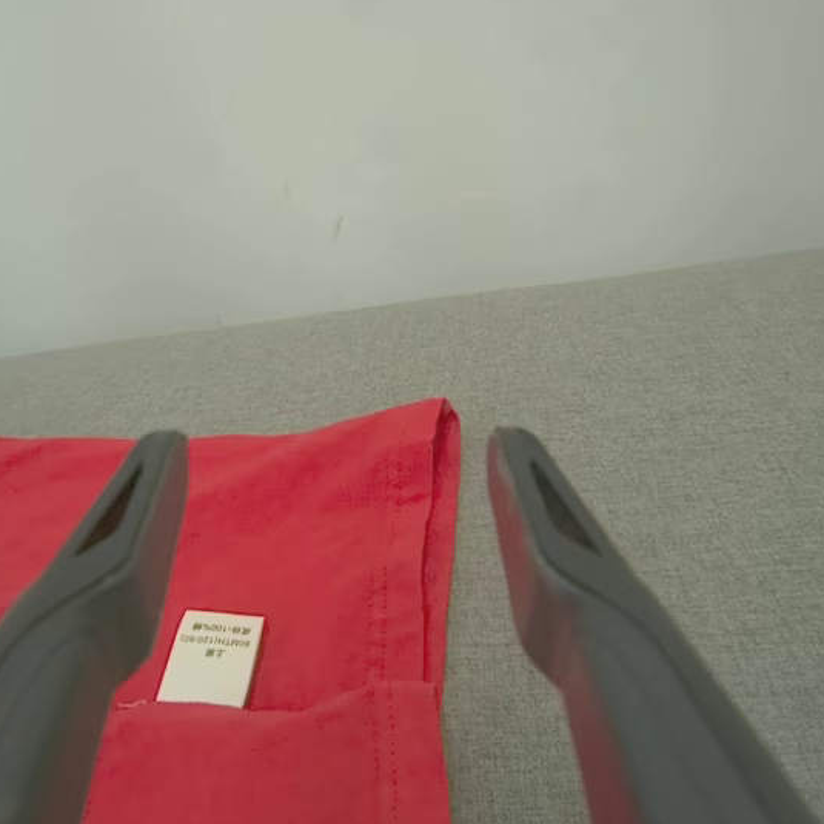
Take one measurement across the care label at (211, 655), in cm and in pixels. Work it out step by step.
Real size ≈ 2.6 cm
Opposite edges: (201, 701), (221, 614)
Apparent size = sqrt((221 - 201)^2 + (701 - 614)^2) = 89 px
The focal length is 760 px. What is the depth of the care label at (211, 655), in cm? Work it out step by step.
Distance from the camera = focal length * real size / apparent size = 760 * 2.6 / 89 = 22.2 cm
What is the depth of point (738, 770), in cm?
6.0
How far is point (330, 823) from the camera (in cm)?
18.1
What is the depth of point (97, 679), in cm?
7.7
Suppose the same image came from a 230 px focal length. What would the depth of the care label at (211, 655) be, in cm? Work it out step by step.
Distance from the camera = focal length * real size / apparent size = 230 * 2.6 / 89 = 6.7 cm
